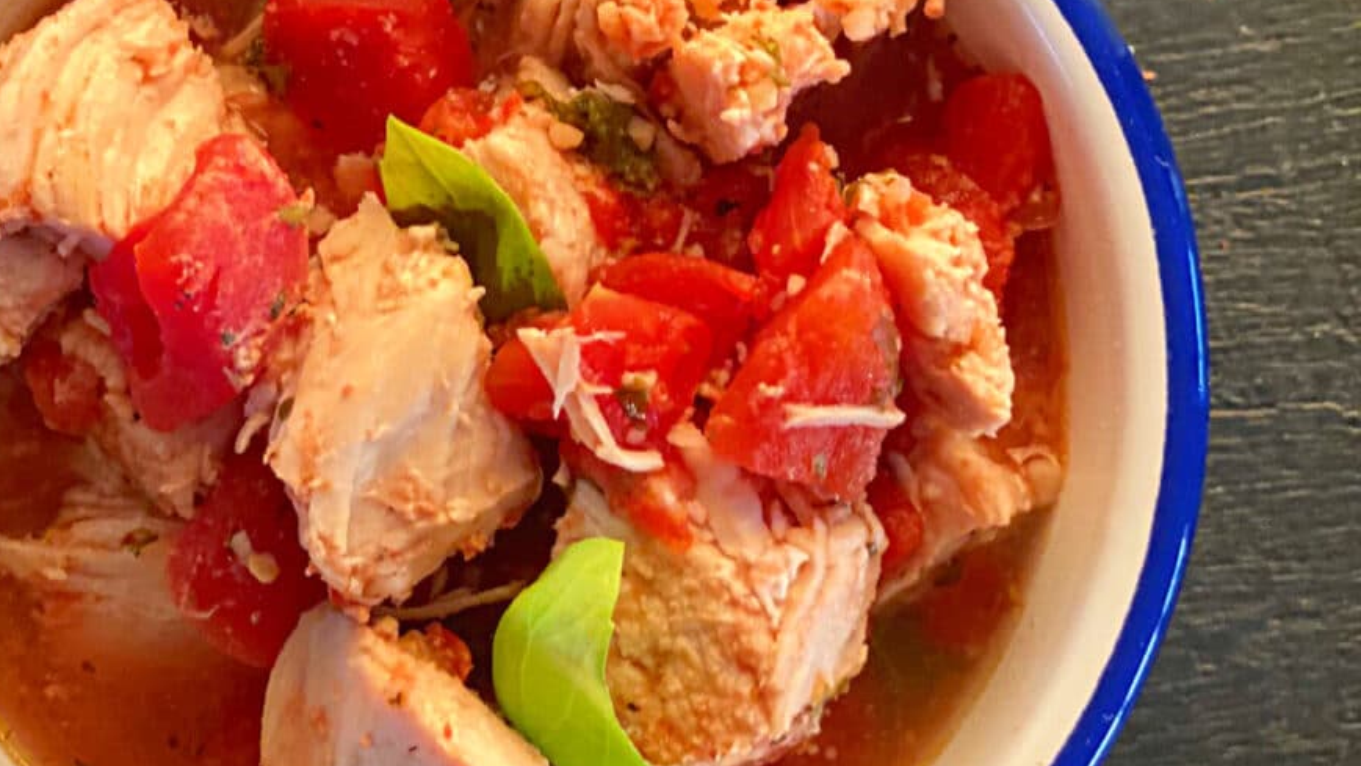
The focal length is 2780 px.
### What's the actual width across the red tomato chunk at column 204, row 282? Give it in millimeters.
Approximately 18 millimeters

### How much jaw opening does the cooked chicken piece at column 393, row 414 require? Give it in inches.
Approximately 0.9 inches

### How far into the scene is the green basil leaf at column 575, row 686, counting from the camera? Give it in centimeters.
Approximately 26.8 centimeters

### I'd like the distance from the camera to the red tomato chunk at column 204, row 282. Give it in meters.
Approximately 0.274 meters

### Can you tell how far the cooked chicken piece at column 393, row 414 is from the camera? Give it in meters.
Approximately 0.274 meters

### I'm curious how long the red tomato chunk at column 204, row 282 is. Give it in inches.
Approximately 1.2 inches

